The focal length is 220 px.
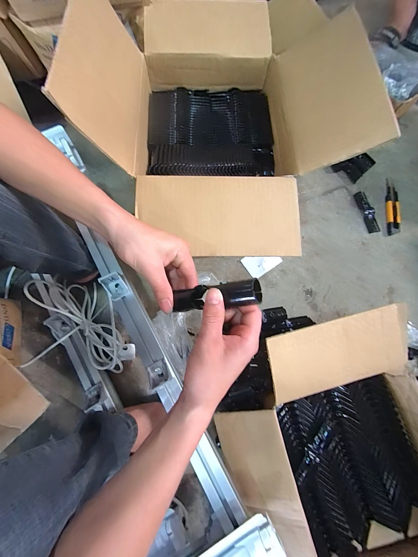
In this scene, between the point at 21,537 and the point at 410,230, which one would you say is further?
the point at 410,230

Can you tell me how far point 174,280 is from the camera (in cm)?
32.8

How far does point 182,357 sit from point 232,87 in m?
0.630

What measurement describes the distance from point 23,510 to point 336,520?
52.8 centimetres

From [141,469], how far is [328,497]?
0.422 m

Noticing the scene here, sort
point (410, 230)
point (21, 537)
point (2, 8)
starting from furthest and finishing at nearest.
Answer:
point (410, 230) > point (2, 8) > point (21, 537)

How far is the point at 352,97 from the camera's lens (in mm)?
368

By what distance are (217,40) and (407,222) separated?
691 mm

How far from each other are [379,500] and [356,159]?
833mm

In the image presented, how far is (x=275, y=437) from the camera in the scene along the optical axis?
0.403 metres

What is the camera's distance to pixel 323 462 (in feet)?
1.442

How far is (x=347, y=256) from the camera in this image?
24.84 inches

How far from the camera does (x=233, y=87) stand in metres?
0.519

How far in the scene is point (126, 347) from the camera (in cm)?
51.3

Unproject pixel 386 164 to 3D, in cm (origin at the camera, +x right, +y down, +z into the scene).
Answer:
(55.4, -35.6, 69.9)

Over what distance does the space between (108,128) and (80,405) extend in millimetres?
713

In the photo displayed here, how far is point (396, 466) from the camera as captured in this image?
44.1 centimetres

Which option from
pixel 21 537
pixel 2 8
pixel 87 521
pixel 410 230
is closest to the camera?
pixel 21 537

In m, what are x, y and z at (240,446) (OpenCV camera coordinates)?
(0.061, 0.323, 0.432)

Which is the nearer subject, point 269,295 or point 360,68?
point 360,68

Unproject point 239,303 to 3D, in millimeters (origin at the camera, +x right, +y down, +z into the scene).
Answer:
(35, 29, 255)

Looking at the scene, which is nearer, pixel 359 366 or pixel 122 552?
pixel 122 552

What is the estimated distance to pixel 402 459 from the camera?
0.446 m
